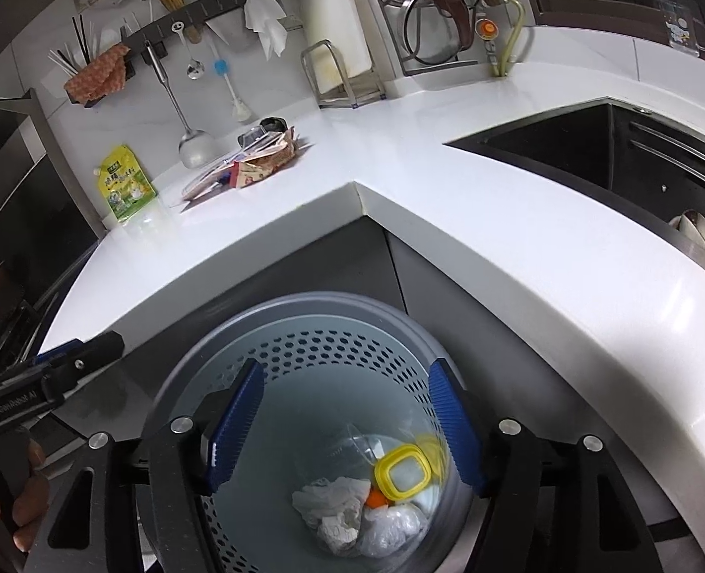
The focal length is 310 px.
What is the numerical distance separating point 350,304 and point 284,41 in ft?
2.16

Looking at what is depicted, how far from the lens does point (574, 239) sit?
125 millimetres

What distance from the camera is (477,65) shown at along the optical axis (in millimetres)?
521

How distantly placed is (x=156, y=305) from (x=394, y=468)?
0.34 m

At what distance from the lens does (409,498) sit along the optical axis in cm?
31.2

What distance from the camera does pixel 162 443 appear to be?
59 mm

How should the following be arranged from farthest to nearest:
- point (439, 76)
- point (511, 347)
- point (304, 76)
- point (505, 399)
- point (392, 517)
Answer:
point (304, 76), point (439, 76), point (392, 517), point (505, 399), point (511, 347)

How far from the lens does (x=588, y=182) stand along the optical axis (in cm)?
15.4

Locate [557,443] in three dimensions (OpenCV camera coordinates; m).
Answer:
(0.063, 0.047, 0.068)

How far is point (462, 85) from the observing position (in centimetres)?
51.7

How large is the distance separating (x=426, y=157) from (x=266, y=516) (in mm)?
425

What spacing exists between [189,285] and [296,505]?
0.32 m

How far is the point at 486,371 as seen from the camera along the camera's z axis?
0.23m

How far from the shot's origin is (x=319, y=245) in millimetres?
282

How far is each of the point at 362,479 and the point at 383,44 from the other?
745 mm

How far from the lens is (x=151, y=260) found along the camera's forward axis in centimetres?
28.6

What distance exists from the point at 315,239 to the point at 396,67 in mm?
484

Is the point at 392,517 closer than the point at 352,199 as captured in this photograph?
No

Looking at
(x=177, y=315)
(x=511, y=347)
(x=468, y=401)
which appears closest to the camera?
(x=468, y=401)

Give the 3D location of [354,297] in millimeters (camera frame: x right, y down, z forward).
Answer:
(2, 9, 244)

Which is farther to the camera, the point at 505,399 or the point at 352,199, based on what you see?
the point at 352,199

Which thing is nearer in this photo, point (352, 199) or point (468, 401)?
point (468, 401)

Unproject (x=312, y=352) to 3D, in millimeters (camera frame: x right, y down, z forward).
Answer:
(-40, 67, 300)
